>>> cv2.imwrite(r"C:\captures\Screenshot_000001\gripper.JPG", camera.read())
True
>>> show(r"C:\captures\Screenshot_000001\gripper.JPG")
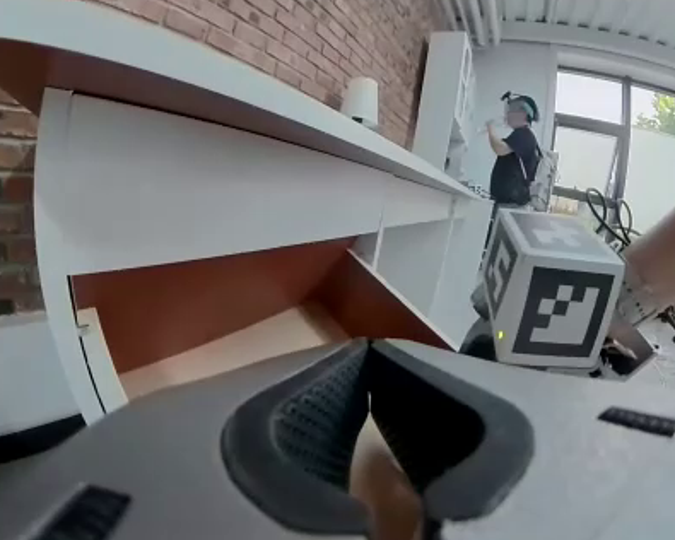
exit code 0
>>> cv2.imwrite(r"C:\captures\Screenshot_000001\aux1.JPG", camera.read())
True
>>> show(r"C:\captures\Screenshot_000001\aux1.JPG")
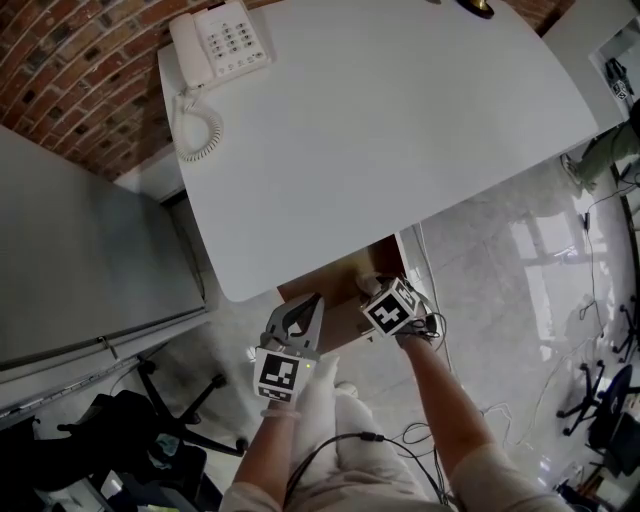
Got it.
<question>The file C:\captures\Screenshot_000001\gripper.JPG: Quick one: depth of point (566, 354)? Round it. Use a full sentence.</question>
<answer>Along the camera's viewing axis, point (566, 354) is 12 cm out.</answer>
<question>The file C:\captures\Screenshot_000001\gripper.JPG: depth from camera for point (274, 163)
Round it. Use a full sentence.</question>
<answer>Seen from the camera, point (274, 163) lies at a depth of 16 cm.</answer>
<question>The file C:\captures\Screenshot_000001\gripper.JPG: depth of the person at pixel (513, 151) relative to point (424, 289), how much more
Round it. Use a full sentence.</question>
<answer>Relative to point (424, 289), the person at pixel (513, 151) is further back by 48 cm.</answer>
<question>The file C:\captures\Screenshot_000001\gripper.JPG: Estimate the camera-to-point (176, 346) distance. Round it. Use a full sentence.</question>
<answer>From where the picture was taken, point (176, 346) is about 22 cm away.</answer>
